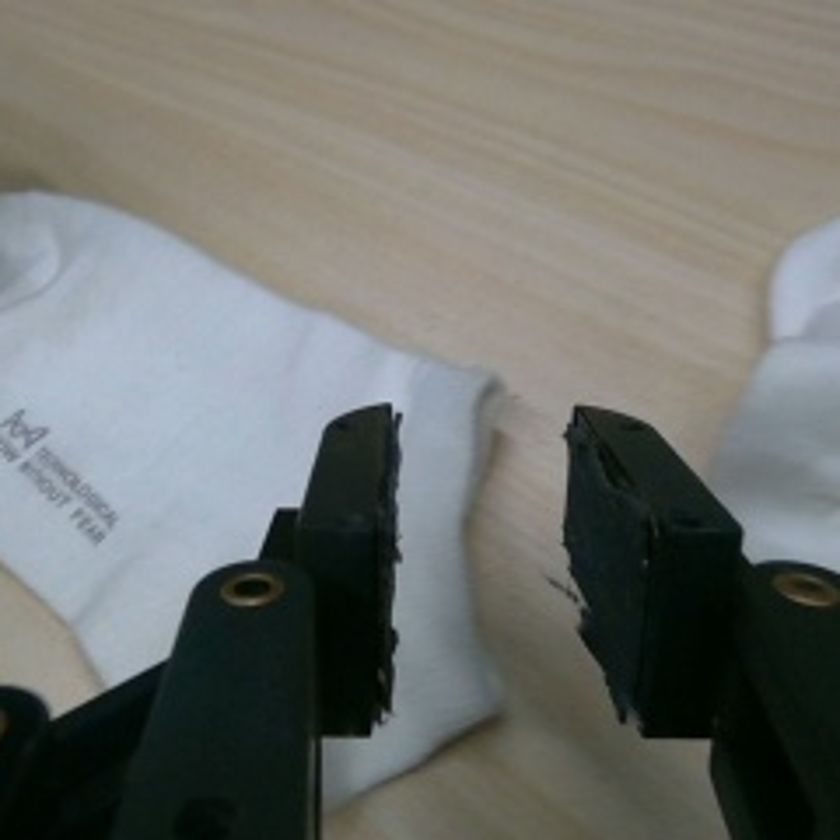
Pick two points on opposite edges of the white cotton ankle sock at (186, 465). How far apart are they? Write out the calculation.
Real span ≈ 8.3 cm
Opposite edges: (88, 648), (278, 297)
Apparent span = √((278 - 88)² + (648 - 297)²) = 399 px
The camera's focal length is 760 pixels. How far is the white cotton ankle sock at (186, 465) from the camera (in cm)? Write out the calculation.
Distance = focal length · real span / apparent span = 760 · 8.3 / 399 = 15.8 cm
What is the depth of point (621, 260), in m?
0.167
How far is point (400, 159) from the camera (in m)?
0.196
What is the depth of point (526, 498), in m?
0.142
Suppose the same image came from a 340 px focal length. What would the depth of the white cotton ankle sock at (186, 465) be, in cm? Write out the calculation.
Distance = focal length · real span / apparent span = 340 · 8.3 / 399 = 7.1 cm
